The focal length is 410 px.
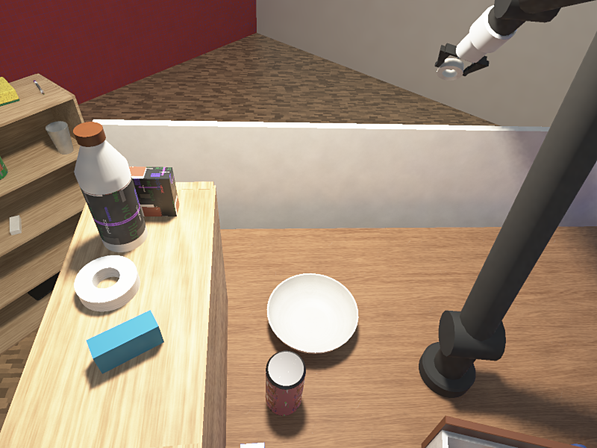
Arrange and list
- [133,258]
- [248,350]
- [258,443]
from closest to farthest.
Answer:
[133,258] → [258,443] → [248,350]

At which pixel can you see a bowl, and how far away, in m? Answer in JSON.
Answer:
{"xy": [312, 313], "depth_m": 0.885}

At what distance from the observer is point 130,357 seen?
0.45 meters

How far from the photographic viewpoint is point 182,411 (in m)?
0.41

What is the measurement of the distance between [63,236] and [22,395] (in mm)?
1495

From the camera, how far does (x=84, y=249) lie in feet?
1.81

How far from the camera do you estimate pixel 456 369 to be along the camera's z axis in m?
0.74

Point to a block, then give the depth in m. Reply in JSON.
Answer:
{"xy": [124, 341], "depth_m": 0.426}

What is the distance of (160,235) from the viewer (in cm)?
57.8

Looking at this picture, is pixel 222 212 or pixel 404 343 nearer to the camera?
pixel 404 343

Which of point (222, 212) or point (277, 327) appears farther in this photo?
point (222, 212)

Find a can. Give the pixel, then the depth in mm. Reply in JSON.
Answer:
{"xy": [284, 382], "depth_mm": 655}

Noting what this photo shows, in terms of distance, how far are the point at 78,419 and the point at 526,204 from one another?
1.838 ft

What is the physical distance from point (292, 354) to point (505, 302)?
0.34 meters

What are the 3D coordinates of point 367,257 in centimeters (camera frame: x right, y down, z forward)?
(16.9, 8.3, 100.9)

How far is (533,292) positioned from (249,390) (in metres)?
0.69

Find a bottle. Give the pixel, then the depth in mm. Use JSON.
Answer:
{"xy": [108, 190], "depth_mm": 478}

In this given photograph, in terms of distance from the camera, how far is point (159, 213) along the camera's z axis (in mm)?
599

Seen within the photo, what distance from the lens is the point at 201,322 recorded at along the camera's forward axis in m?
0.49

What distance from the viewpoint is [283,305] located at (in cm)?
88.1

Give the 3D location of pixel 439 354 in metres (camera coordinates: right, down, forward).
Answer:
(0.262, 0.241, 0.763)
